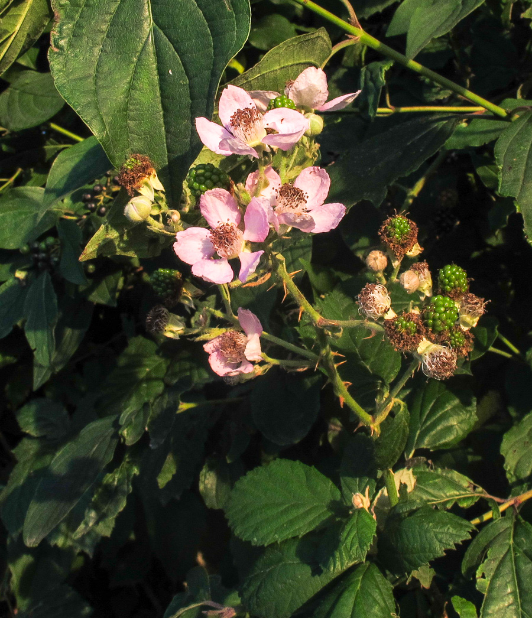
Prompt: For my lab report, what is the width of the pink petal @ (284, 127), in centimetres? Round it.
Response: I'd say 1 centimetre.

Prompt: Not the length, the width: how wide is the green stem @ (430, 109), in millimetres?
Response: I'd put it at 2 millimetres.

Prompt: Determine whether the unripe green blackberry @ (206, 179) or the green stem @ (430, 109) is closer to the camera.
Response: The closer one is the unripe green blackberry.

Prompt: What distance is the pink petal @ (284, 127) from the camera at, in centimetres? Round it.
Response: About 19 centimetres.

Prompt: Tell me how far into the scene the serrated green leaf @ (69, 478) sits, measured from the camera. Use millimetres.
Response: Depth: 254 millimetres.

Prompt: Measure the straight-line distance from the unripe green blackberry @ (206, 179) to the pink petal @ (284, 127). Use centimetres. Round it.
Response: I'd say 2 centimetres.

